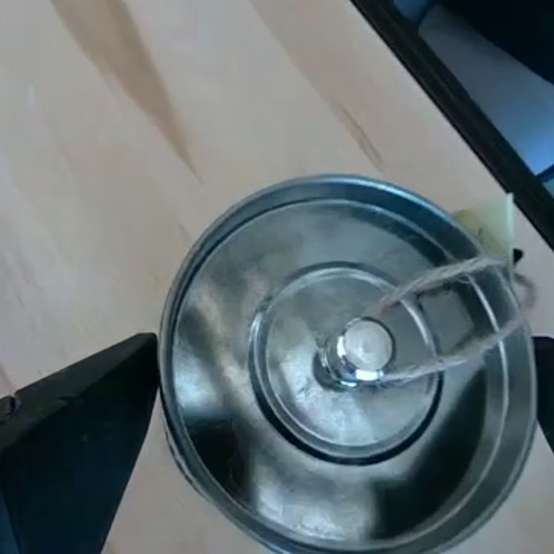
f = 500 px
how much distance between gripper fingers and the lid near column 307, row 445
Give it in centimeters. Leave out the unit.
2.0
